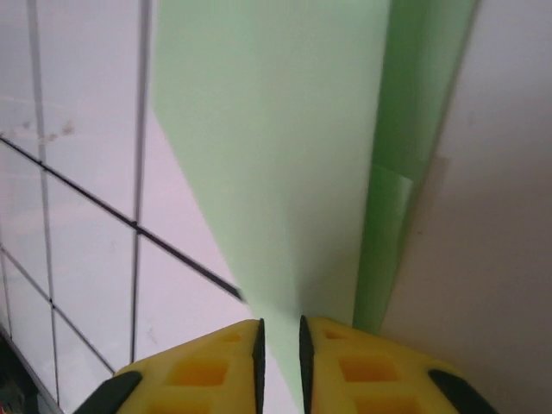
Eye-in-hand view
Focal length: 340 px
Projected onto the approach axis, the distance from the fingertips to the green paper at [428, 29] comes to 1 cm.
Centering the tool tip on the green paper at [428, 29] calls for a sideways translation of 3 cm to the right.
For the fingers to point right at the green paper at [428, 29], the wrist-cam view says move up.
